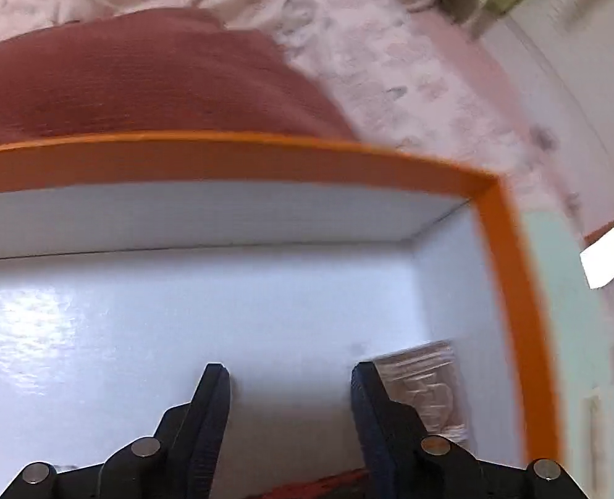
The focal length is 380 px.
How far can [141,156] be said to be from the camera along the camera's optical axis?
85 mm

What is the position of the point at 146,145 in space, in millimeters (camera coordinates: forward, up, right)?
(82, 25, -38)

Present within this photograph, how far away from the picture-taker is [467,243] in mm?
139

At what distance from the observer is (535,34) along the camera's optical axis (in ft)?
2.14

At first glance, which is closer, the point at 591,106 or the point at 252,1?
the point at 252,1

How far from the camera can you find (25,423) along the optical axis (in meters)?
0.10

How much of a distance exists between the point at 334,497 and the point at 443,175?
10.8 cm

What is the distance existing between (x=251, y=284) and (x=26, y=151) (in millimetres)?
95

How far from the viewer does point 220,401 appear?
104 mm

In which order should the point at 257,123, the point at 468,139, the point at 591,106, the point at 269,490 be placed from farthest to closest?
the point at 591,106, the point at 468,139, the point at 257,123, the point at 269,490

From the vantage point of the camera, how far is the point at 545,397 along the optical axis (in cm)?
10.3

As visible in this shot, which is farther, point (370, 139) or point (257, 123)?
point (370, 139)

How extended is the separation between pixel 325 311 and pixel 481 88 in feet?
2.38

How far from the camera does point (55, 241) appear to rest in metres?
0.11

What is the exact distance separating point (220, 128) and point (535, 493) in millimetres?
176

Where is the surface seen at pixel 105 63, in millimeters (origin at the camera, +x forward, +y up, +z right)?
(152, 94, -97)

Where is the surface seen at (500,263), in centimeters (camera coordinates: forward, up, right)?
(12.4, -0.4, 6.9)

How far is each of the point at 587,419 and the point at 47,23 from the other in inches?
23.01

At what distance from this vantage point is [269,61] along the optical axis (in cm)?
20.6

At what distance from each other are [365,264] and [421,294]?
1.16 inches

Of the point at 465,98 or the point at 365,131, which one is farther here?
the point at 465,98

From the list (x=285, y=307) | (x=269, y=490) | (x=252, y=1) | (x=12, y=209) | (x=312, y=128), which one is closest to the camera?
(x=12, y=209)

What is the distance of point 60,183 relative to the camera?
0.276ft
